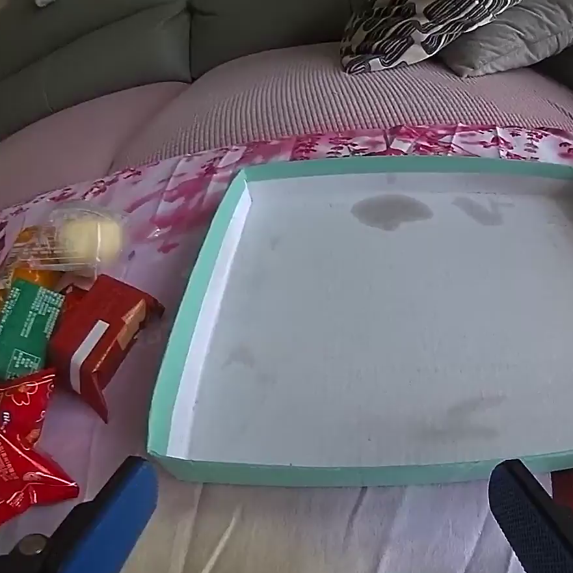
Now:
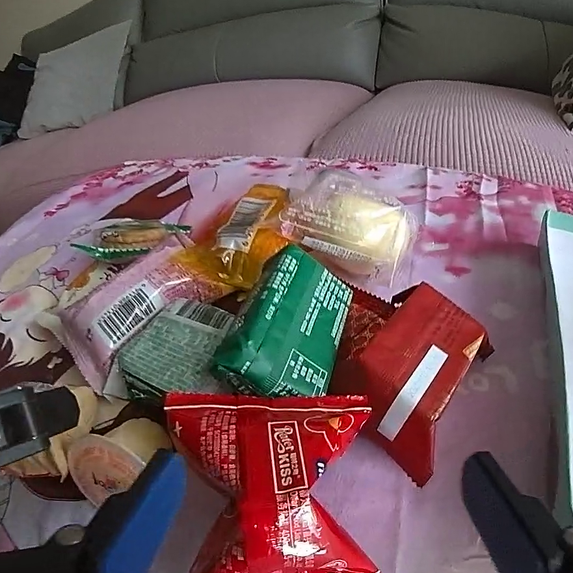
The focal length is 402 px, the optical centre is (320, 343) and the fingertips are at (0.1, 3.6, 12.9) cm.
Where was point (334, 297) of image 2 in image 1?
[47, 305]
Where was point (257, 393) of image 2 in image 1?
out of view
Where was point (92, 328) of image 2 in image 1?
out of view
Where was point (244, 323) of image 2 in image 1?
out of view
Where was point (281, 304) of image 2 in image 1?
[7, 322]
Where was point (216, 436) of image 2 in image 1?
out of view
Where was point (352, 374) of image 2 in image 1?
[51, 355]
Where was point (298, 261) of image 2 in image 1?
[21, 288]
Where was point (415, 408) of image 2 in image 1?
[81, 368]
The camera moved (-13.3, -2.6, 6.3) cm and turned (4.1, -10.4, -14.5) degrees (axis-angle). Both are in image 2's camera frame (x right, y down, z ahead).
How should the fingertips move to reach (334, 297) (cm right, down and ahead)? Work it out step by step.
Match in image 1: (47, 305)
Lens distortion: too large to triangulate
Depth ≈ 18.6 cm
Right of the camera = (x − centre x) × depth / focal length = (334 − 320) × 18.6 / 402 = 0.6 cm
Down from the camera = (y − centre y) × depth / focal length = (297 − 343) × 18.6 / 402 = -2.1 cm
From the fingertips = (right, down, depth) − fingertips = (0.6, -2.1, 18.6) − (0.1, 3.6, 12.9) = (0.5, -5.7, 5.7) cm
Between the fingers? no
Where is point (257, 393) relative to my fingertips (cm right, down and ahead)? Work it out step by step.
Match in image 1: out of view, so can't triangulate
Depth ≈ 15.0 cm
Right of the camera = (x − centre x) × depth / focal length = (257 − 320) × 15.0 / 402 = -2.4 cm
Down from the camera = (y − centre y) × depth / focal length = (393 − 343) × 15.0 / 402 = 1.9 cm
From the fingertips = (right, down, depth) − fingertips = (-2.4, 1.9, 15.0) − (0.1, 3.6, 12.9) = (-2.5, -1.7, 2.1) cm
Between the fingers? no
